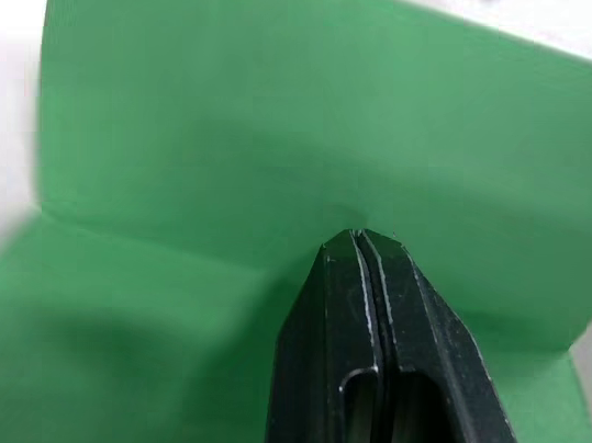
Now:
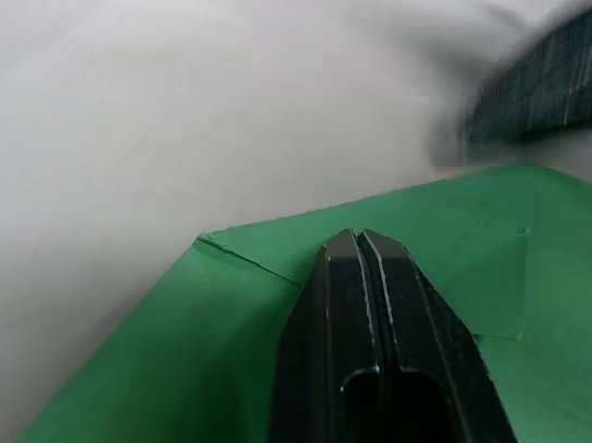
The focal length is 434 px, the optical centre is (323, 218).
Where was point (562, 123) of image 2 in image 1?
moved
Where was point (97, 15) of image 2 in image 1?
out of view
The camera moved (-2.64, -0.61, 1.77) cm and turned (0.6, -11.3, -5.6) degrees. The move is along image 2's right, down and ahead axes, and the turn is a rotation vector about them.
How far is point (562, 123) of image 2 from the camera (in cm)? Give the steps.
In image 1: it moved, so can't triangulate
Depth: about 10.8 cm
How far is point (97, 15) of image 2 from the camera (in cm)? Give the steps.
In image 1: out of view, so can't triangulate
Depth: about 14.5 cm
